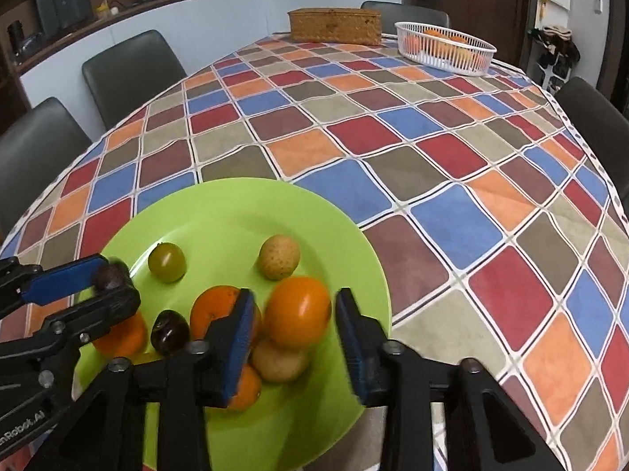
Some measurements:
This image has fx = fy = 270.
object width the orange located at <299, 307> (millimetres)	27
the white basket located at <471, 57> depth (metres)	0.433
